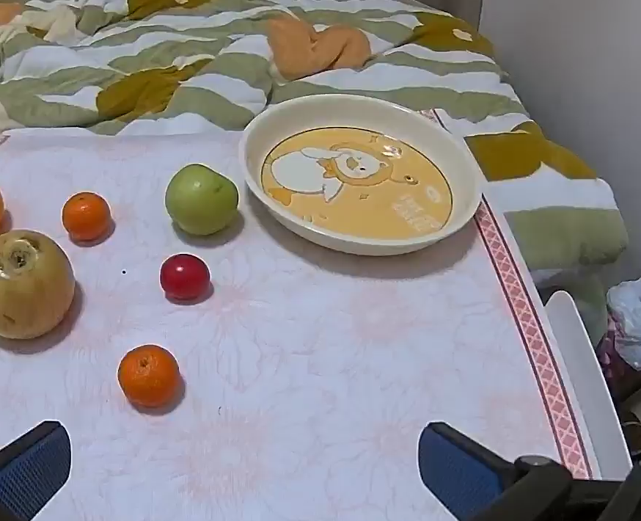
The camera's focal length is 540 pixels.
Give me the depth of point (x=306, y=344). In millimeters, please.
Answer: approximately 354 millimeters
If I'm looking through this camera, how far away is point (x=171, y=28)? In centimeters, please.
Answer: approximately 105.4 centimeters
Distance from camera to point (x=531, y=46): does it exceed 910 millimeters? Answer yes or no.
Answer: yes
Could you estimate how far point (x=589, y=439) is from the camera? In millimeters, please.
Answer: approximately 309 millimeters
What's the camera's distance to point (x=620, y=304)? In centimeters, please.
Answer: approximately 80.4 centimeters
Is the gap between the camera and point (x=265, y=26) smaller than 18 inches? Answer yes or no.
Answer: no
